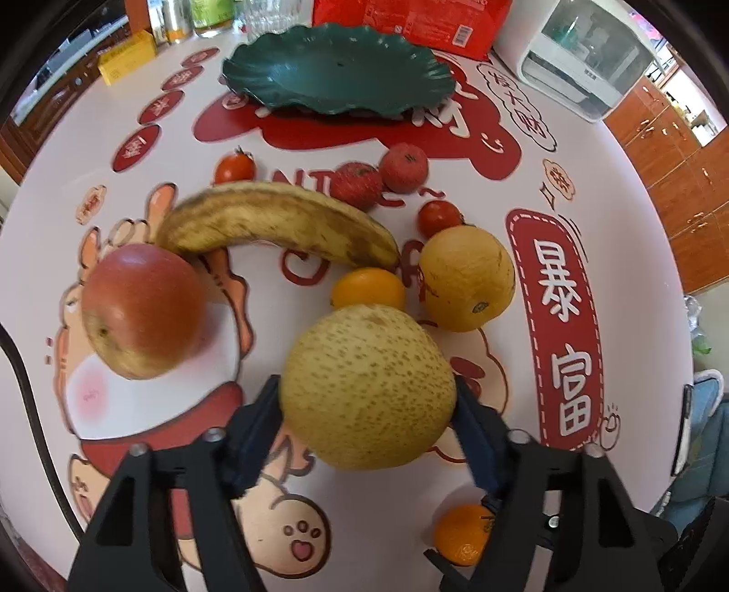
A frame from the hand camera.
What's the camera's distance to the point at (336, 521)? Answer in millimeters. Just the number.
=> 122
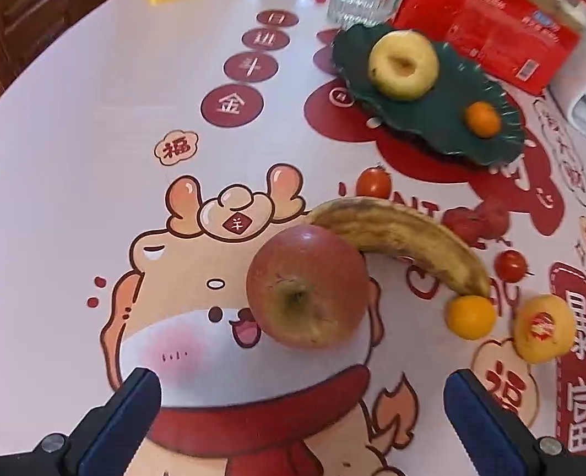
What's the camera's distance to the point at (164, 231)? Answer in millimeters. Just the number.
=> 218
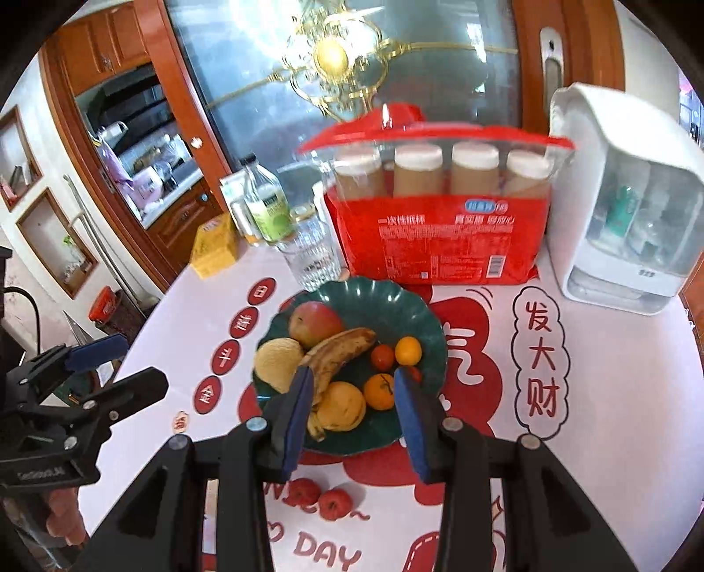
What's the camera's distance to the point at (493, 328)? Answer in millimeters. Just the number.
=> 314
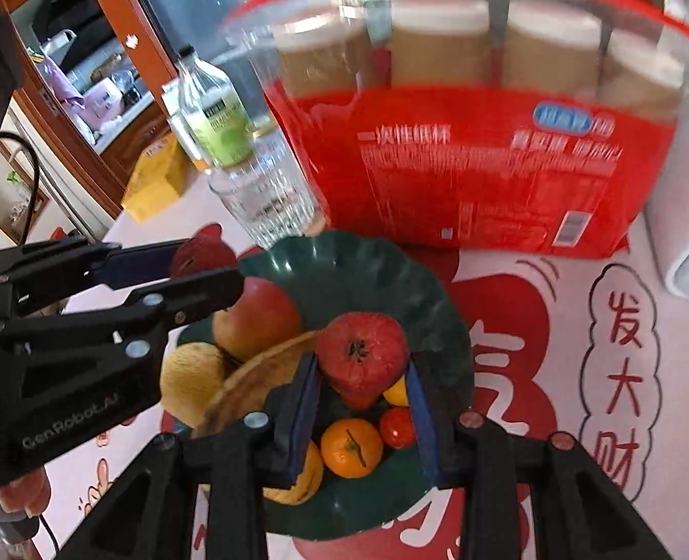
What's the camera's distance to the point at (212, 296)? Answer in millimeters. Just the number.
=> 119
